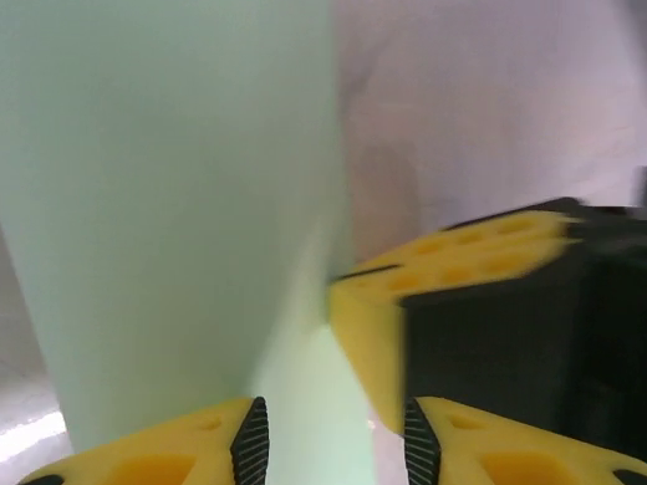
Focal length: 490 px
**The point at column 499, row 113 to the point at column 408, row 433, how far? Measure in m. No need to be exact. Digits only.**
0.12

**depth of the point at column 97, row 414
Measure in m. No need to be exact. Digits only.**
0.11

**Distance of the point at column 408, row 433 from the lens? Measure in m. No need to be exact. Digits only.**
0.09

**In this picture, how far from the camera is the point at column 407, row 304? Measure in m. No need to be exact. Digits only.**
0.10

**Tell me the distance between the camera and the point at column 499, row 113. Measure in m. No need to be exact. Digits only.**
0.17

